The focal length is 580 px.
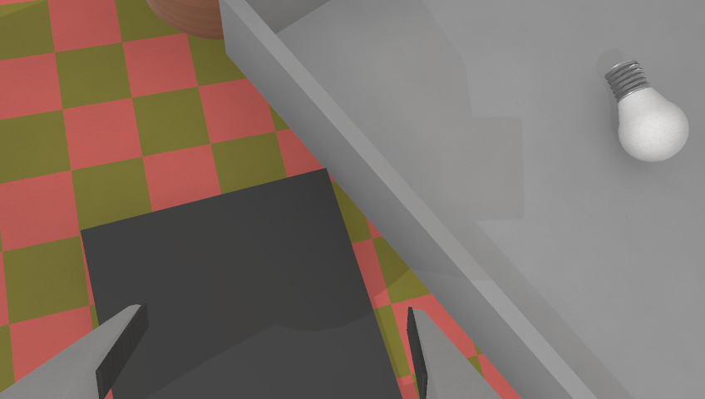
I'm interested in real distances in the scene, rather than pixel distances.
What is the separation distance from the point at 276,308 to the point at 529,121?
128 millimetres

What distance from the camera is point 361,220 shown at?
219 millimetres

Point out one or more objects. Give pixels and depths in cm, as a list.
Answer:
- tile (243, 298): 19.7 cm
- bulb (645, 115): 22.1 cm

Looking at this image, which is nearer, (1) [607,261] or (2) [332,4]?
(1) [607,261]

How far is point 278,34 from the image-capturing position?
0.237m

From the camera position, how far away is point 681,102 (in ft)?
0.828

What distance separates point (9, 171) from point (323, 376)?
134 mm

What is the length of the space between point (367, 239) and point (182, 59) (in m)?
0.104

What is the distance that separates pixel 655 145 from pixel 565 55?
0.058 m

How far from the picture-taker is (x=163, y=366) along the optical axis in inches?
7.34

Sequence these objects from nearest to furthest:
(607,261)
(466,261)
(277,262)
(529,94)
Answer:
(466,261)
(277,262)
(607,261)
(529,94)

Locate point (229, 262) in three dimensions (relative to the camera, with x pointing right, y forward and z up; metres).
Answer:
(-0.043, 0.200, -0.022)

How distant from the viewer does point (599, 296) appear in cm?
21.8

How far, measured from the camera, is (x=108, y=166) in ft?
0.699

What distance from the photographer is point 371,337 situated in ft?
0.649

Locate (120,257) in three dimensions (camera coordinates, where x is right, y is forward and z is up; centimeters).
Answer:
(-7.9, 19.6, -2.0)

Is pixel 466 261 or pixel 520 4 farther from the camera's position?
pixel 520 4

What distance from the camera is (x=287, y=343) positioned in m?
0.194
